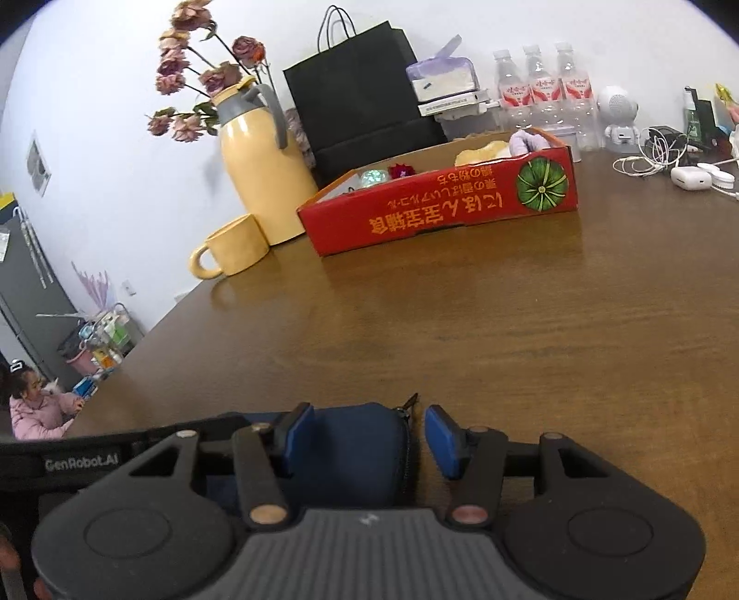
Is the spot at (x=636, y=356) farther from the camera than the spot at (x=383, y=104), or is it the other way around?

The spot at (x=383, y=104)

Work out how far the spot at (x=584, y=356) is from the spot at (x=383, y=104). Measure in centimetres. Round it.

57 centimetres

Answer this for the image: the spot at (x=228, y=400) closer to the camera than the spot at (x=447, y=387)? Write 1 for yes and 0 for no.

0

